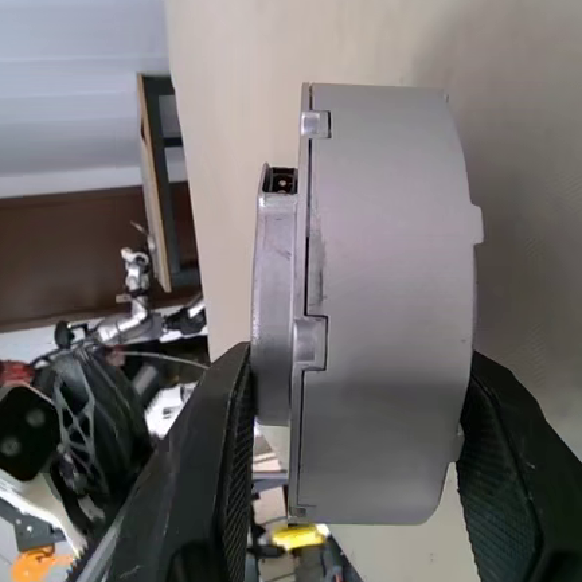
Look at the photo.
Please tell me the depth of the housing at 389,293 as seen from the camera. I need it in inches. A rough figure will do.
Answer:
3 inches
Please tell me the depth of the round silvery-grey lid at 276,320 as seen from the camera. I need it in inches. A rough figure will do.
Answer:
3 inches
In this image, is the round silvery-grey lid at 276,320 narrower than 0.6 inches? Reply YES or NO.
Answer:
NO
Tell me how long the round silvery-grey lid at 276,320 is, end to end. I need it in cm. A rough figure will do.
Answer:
7 centimetres
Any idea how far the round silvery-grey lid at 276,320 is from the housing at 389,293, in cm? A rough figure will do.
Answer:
2 centimetres
